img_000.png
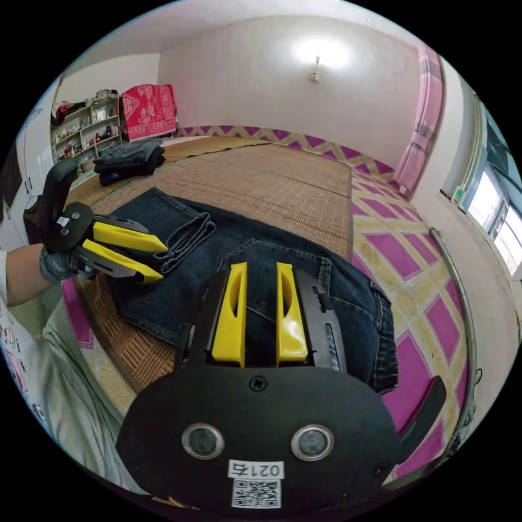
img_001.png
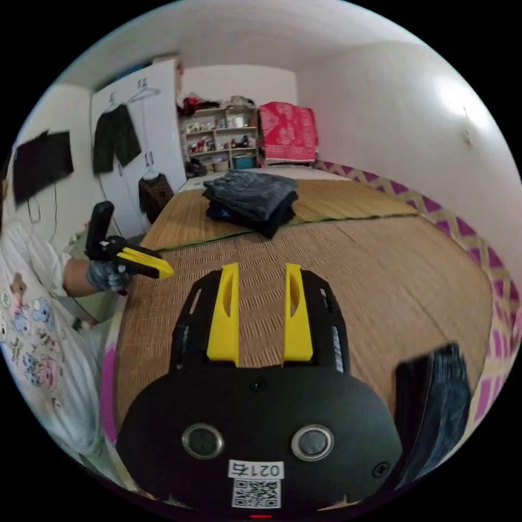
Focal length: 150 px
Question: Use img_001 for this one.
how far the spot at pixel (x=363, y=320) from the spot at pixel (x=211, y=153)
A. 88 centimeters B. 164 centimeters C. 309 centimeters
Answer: C

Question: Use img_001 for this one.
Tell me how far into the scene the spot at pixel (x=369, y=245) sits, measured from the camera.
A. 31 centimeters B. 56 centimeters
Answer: B

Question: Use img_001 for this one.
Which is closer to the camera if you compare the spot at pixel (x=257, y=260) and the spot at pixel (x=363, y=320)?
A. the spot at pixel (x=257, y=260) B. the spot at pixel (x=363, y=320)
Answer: B

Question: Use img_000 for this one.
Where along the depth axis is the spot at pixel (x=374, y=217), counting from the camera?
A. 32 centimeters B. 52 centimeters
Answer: B

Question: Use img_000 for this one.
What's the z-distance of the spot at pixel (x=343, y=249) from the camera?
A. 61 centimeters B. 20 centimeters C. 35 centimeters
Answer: C

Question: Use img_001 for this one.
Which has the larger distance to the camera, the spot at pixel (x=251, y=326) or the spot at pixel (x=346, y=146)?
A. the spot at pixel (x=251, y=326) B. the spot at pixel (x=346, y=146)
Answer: B

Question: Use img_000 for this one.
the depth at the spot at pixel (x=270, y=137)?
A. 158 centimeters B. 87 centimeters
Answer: A

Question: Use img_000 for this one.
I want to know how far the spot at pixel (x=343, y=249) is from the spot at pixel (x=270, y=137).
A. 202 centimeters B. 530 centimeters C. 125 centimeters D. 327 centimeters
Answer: A

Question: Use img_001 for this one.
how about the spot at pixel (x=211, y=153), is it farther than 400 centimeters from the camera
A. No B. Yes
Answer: A

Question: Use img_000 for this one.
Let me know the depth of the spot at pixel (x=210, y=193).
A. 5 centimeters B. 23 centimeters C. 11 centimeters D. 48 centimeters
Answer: D

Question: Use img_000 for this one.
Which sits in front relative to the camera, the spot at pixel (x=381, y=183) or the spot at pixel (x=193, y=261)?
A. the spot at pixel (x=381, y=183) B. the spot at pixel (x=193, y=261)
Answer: B

